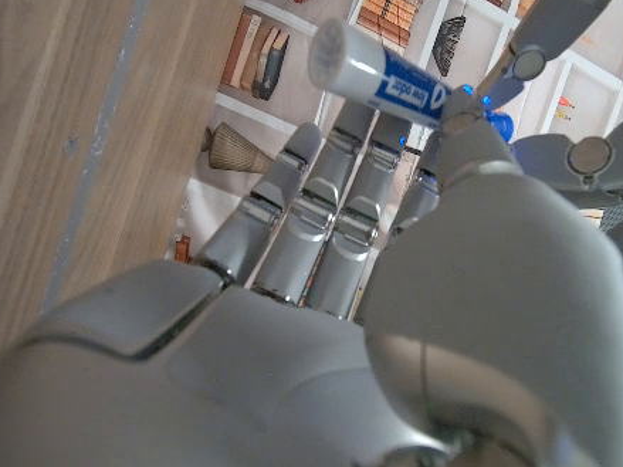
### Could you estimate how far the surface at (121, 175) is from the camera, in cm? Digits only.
37.0

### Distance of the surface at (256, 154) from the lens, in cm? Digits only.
58.7

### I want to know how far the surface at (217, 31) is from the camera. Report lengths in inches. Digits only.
19.9

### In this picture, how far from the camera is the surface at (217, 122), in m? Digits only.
0.582

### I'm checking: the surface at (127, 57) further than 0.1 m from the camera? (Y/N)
Y

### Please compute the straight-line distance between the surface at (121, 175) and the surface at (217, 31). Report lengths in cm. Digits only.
27.1

